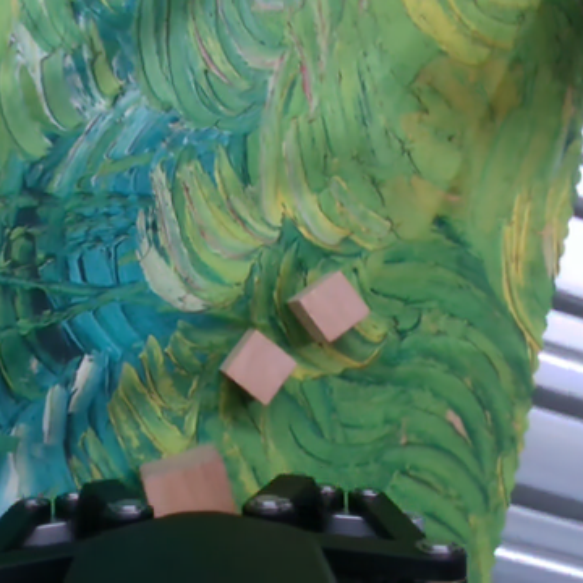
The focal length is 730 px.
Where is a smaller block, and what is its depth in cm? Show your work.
Position in the image: (258, 365)
Edge pixels: (235, 348), (282, 383)
Apparent span = sqrt((282 - 235)^2 + (383 - 348)^2) = 59 px
Actual span: about 2.2 cm
Distance from the camera = focal length * actual span / apparent span = 730 * 2.2 / 59 = 27.2 cm
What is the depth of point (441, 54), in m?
0.304
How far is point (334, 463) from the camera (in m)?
0.291
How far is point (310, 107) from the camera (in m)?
0.296
